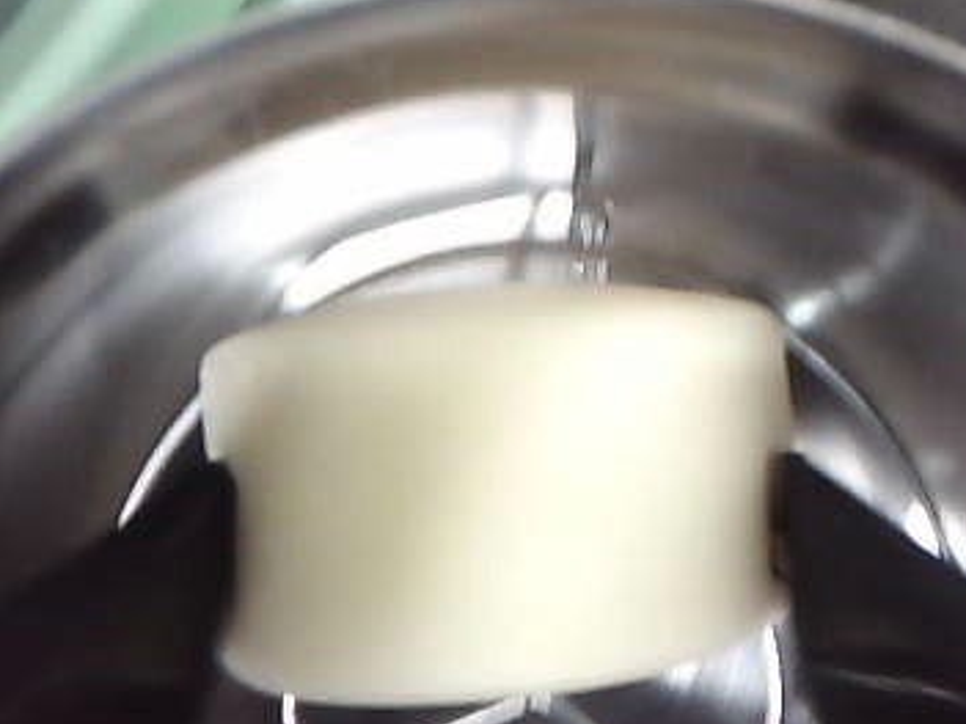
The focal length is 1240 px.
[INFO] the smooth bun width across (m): 0.03
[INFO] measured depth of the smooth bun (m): 0.10
